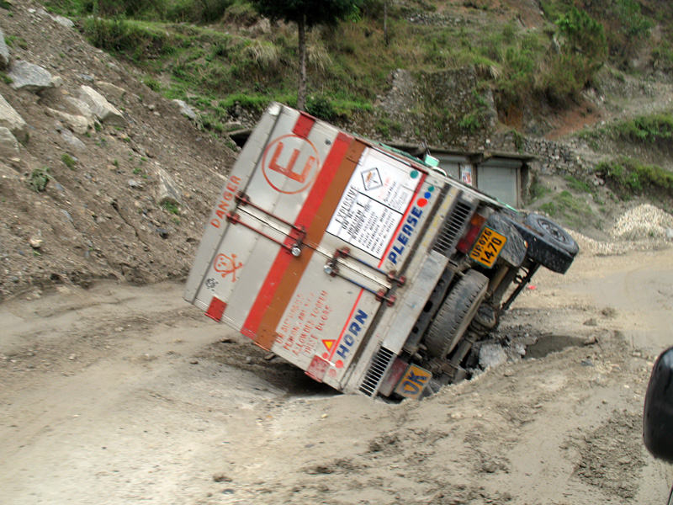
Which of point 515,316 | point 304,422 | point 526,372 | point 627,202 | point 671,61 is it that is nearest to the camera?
point 304,422

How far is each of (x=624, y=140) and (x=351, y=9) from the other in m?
16.2

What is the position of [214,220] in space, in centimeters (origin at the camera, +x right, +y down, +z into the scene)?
(-120, -32, 587)

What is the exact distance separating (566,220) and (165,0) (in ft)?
69.4

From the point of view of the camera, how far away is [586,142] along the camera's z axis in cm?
2803

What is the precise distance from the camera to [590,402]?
5180 mm

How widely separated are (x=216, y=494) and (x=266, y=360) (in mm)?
3660

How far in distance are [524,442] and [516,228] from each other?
2.74 m

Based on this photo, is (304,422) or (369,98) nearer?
(304,422)

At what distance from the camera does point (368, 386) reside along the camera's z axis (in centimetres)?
573

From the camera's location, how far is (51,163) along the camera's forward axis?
9.57 metres

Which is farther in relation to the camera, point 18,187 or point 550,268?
point 18,187

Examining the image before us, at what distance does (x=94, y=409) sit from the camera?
197 inches

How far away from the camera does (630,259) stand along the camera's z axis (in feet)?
50.1

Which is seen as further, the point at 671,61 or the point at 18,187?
the point at 671,61

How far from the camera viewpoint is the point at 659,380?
2.21m

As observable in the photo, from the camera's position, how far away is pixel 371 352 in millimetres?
5684

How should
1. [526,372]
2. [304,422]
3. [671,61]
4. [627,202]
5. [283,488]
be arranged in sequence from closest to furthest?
[283,488], [304,422], [526,372], [627,202], [671,61]

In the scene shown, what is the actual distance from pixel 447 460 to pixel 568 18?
116 feet

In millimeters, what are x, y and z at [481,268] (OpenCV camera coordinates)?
(1547, 166, 6355)

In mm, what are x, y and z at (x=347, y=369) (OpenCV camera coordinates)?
(109, 1127, 5727)

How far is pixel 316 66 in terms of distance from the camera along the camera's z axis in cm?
2456

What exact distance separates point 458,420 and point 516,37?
3400cm
